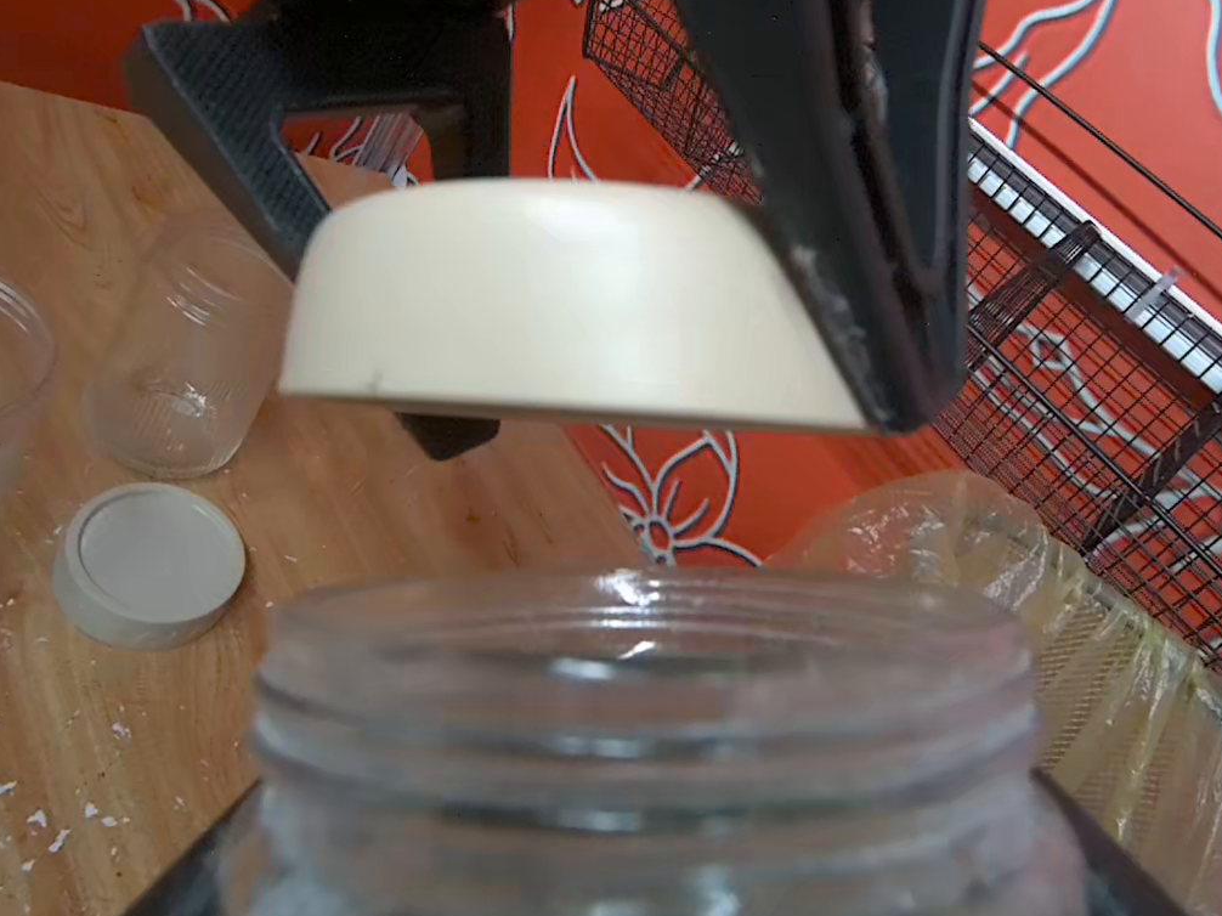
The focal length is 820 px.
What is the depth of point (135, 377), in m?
0.426
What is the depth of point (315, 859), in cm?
6.1
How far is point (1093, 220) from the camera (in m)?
0.499
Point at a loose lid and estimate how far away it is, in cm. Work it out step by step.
Location: (147, 565)
Endpoints: (123, 648), (176, 487)
Size in the image = √((176 - 123)² + (648 - 487)²) = 169 px
Real size ≈ 8.1 cm
Distance from the camera = focal length × real size / size in the image = 820 × 8.1 / 169 = 39.3 cm
